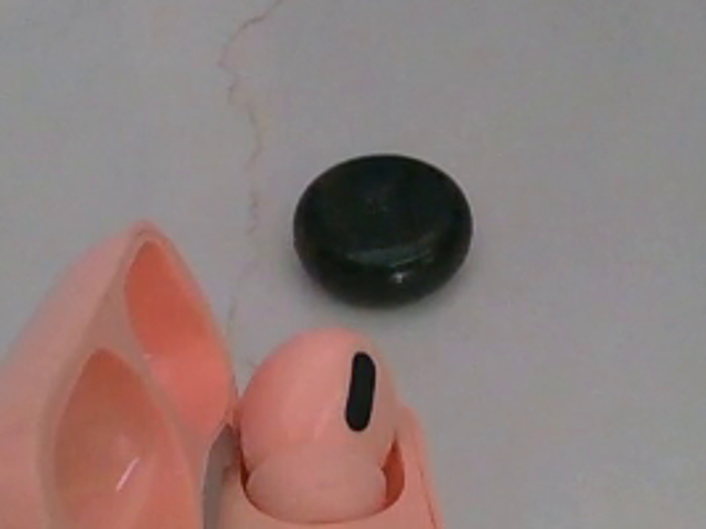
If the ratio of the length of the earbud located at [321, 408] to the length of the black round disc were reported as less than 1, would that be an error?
no
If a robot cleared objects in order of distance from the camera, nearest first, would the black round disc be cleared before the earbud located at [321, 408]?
no
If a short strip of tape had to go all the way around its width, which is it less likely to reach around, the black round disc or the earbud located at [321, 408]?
the black round disc
